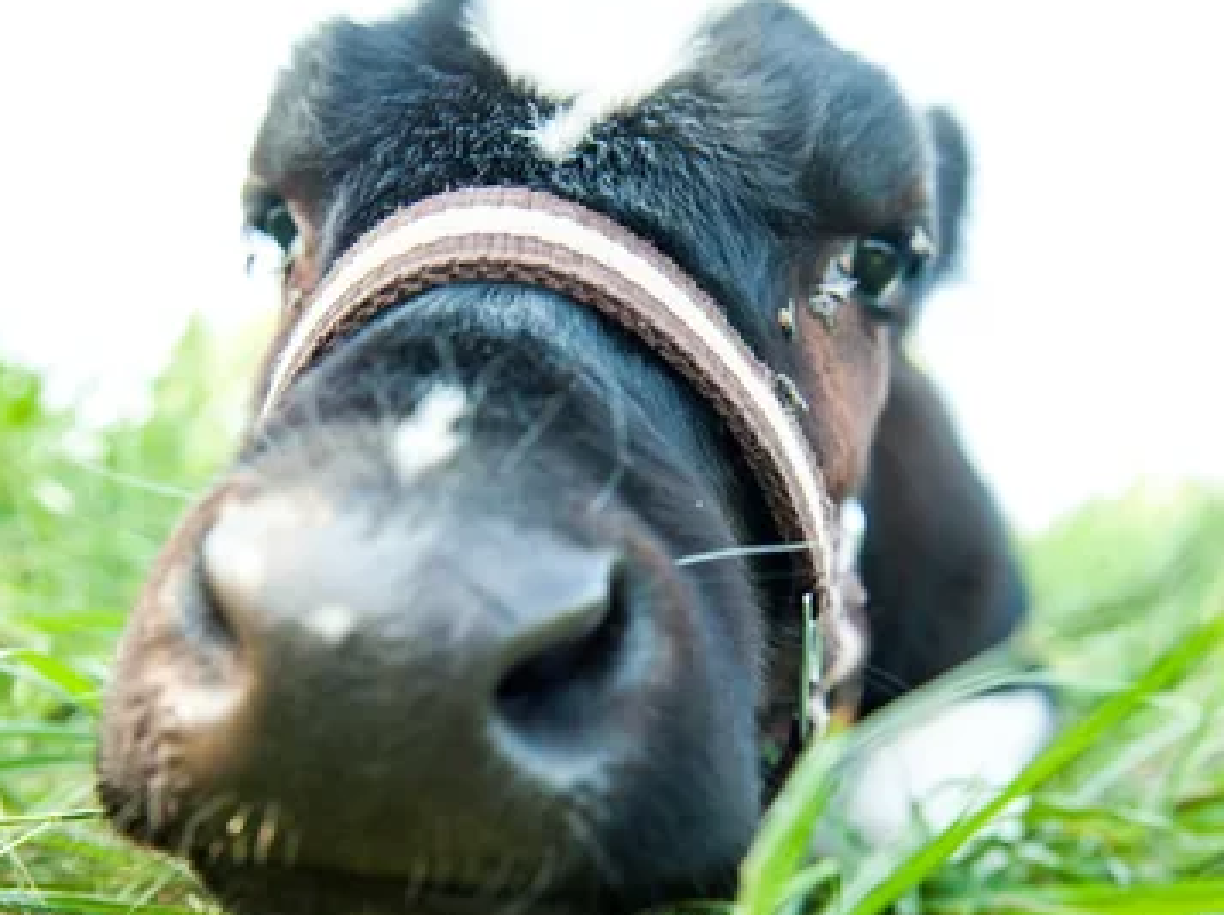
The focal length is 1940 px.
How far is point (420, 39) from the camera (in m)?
0.550
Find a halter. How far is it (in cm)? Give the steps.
Pixel: (642, 313)
Opposite edges: (402, 210), (855, 546)
Size in the image = √((855 − 402)² + (546 − 210)²) = 564 px
Actual size ≈ 14.0 cm
Depth = focal length × actual size / size in the image = 1940 × 14.0 / 564 = 48.2 cm
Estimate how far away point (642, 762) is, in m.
0.375
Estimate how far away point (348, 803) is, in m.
0.354
